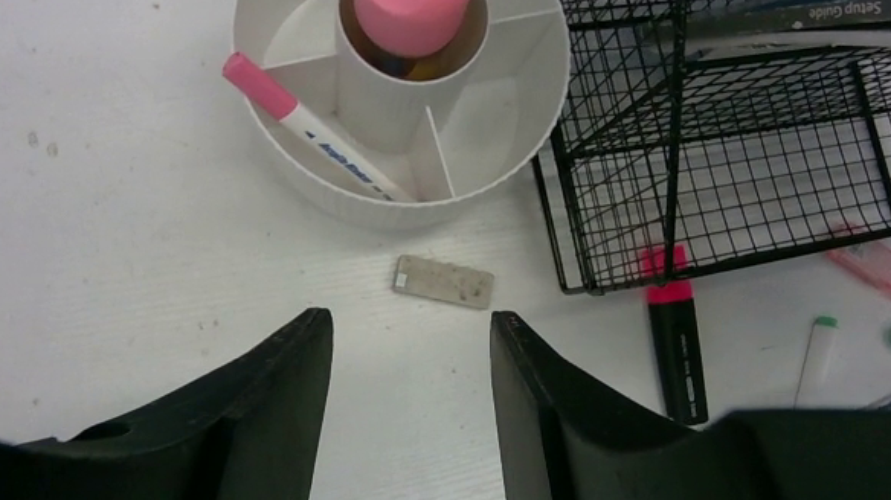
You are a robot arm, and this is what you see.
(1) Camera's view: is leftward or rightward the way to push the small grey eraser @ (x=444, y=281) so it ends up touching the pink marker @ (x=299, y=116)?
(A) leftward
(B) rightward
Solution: A
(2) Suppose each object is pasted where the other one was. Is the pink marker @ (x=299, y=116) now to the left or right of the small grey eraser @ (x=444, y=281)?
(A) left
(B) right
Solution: B
